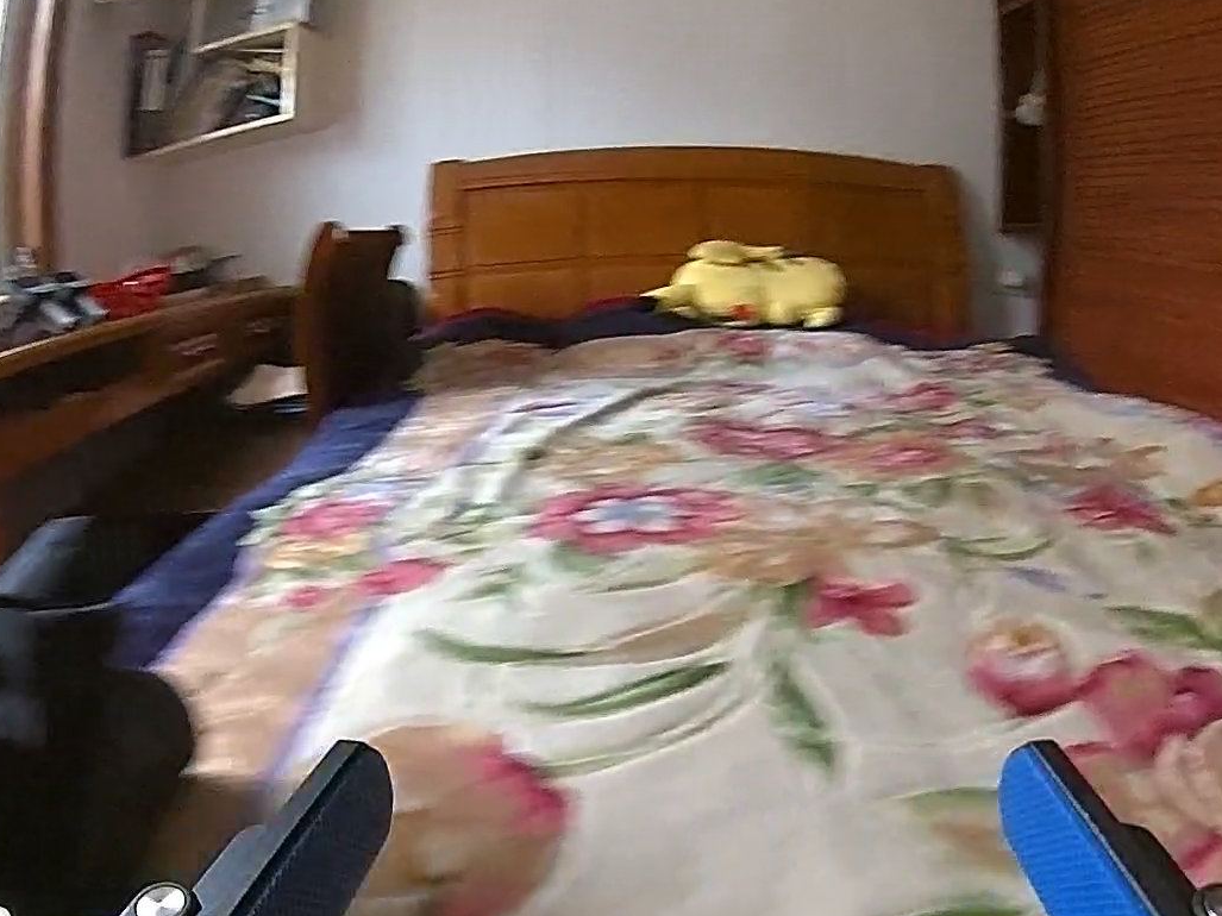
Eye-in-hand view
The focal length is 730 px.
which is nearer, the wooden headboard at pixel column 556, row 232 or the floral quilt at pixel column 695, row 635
The floral quilt.
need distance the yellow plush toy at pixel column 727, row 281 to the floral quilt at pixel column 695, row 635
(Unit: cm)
122.1 cm.
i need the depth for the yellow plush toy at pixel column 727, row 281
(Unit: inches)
59.4 in.
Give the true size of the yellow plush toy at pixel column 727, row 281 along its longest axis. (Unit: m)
0.372 m.
